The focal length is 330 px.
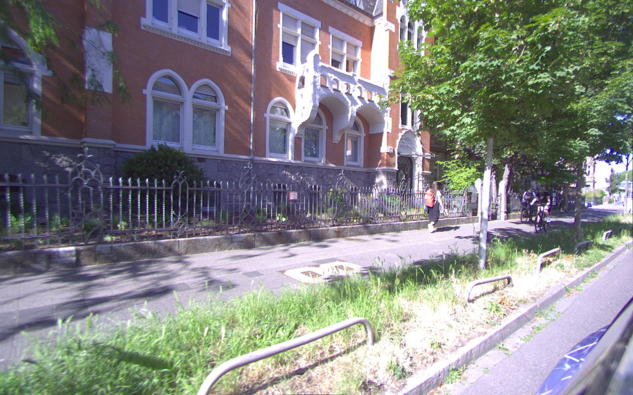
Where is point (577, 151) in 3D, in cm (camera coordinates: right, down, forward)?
(731, -111, 903)

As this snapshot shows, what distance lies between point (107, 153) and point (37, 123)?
191 centimetres

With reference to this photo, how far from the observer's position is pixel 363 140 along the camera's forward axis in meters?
18.4

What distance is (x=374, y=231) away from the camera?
32.4 feet

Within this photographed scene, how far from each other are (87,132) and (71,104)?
3.77 ft

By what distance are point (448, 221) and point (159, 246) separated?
10.6 metres

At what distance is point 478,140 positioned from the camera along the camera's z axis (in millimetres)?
5381

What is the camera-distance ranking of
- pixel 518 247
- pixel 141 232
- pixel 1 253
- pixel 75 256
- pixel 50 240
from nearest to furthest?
pixel 1 253
pixel 75 256
pixel 50 240
pixel 141 232
pixel 518 247

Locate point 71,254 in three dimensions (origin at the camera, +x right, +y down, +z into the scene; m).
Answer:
(-3.78, 0.92, 5.14)

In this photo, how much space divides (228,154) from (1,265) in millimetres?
8927

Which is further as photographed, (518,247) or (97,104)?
(97,104)

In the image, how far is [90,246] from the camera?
5289mm

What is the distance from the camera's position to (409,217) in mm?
12004

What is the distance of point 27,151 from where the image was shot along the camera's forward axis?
9.24 meters

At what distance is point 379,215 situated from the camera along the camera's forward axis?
12228mm

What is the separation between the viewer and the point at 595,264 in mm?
6978

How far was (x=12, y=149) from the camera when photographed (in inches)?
356

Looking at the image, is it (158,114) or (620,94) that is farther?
(158,114)

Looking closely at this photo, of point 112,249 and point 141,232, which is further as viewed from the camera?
point 141,232

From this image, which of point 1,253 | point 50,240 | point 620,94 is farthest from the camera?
point 620,94

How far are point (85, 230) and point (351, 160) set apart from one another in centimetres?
1377

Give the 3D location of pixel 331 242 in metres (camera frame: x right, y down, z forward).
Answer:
(0.48, 1.16, 8.13)

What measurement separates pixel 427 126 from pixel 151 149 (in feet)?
25.0
